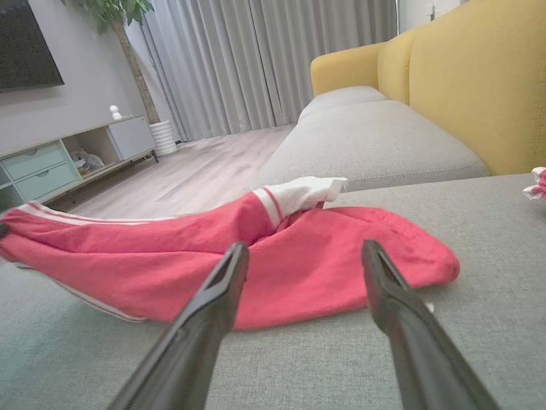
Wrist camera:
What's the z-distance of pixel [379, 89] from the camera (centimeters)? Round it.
Around 228 cm.

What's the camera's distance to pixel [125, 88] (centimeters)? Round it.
Looks like 332 cm.

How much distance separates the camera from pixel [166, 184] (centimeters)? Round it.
Approximately 227 cm.

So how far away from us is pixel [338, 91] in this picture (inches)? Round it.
Its depth is about 93 in.

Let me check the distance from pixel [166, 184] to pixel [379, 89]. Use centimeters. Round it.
roughly 186 cm

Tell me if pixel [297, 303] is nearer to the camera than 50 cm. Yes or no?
Yes

